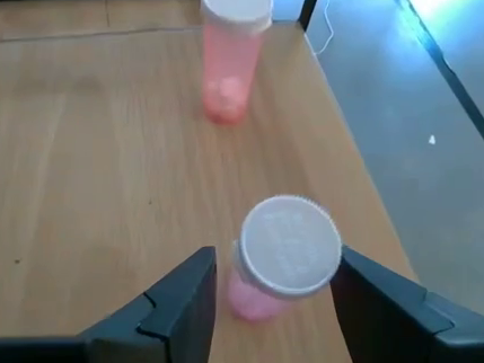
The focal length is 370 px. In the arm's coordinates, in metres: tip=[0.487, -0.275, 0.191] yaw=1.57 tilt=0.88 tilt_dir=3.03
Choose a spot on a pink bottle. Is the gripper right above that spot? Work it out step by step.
Pink bottle: at (279, 271)
Where the gripper would land: (279, 259)
Error right in the picture ≈ -0.005 m
Error up in the picture ≈ -0.009 m
Picture right, in the arm's axes = (cos(yaw), sin(yaw)) = (cos(1.57), sin(1.57)) = (0.001, 1.000)
Picture up, in the arm's axes = (-sin(yaw), cos(yaw)) = (-1.000, 0.001)
Move = error right * picture right + error up * picture up = -0.005 * (0.001, 1.000) + (-0.009) * (-1.000, 0.001) = (0.009, -0.005) m
Goal = tip + move = (0.487, -0.275) + (0.009, -0.005) = (0.496, -0.280) m
Distance to move = sqrt(0.009^2 + (-0.005)^2) = 0.010 m
Lined up (within 0.02 m)? 0.010 < 0.02, so yes
